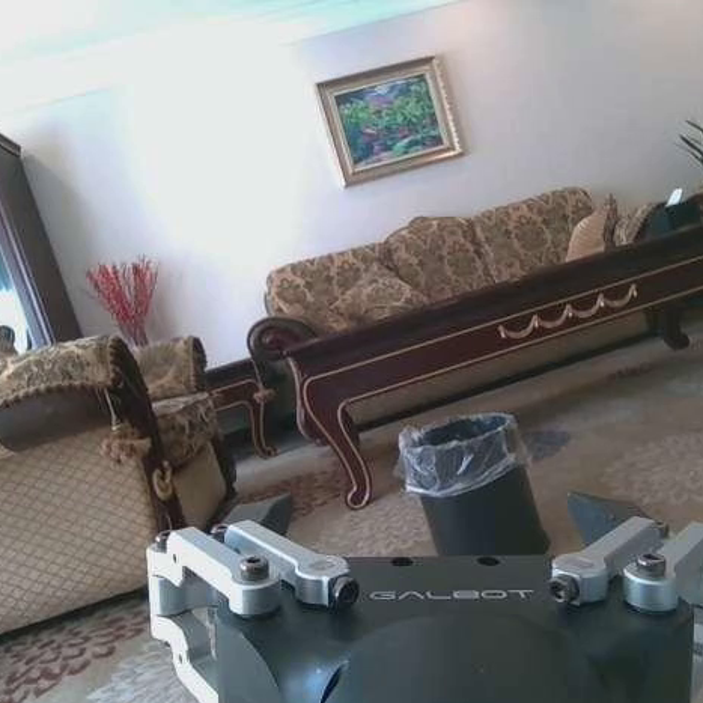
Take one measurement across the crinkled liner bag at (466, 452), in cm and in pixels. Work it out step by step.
True size ≈ 24.1 cm
Edge pixels: (396, 469), (520, 440)
Size in pixels = sqrt((520 - 396)^2 + (469 - 440)^2) = 127 px
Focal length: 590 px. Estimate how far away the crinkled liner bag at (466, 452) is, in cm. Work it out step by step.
Depth = focal length * true size / size in pixels = 590 * 24.1 / 127 = 112.0 cm
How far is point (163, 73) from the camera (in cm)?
352.1
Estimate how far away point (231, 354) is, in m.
3.644
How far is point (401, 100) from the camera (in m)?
3.705
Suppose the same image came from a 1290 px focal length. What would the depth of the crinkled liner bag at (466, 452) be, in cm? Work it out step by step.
Depth = focal length * true size / size in pixels = 1290 * 24.1 / 127 = 244.8 cm
